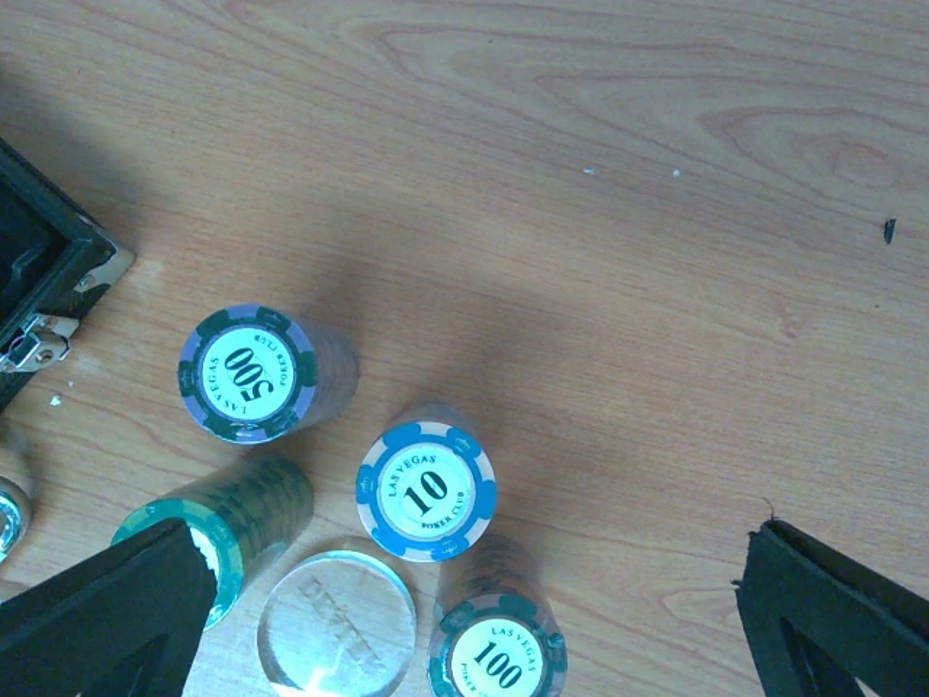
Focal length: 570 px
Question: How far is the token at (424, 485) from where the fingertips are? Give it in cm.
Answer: About 6.7 cm.

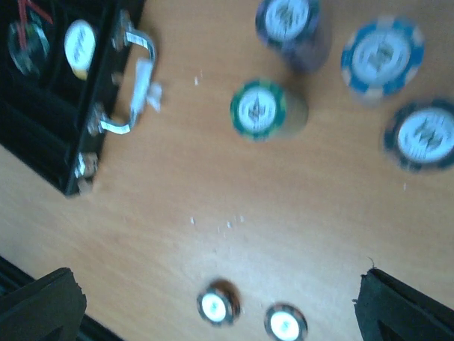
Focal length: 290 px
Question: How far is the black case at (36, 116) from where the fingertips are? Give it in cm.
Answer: About 38.7 cm.

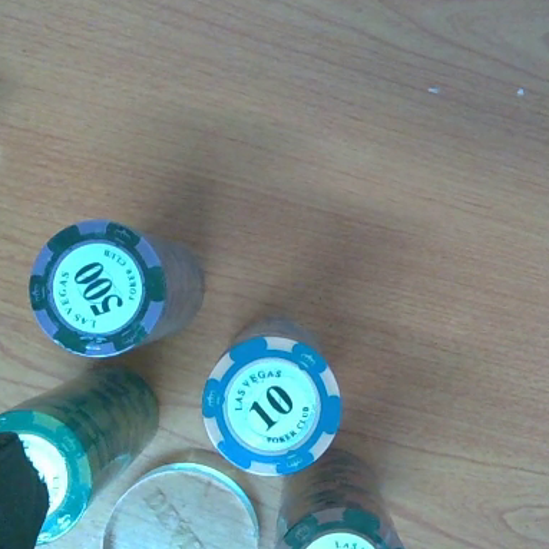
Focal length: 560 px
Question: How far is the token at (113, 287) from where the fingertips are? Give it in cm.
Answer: About 9.0 cm.

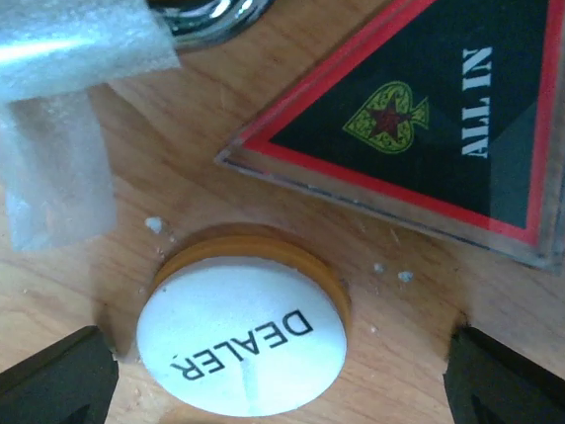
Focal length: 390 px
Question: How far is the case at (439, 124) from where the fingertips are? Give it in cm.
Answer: About 6.3 cm.

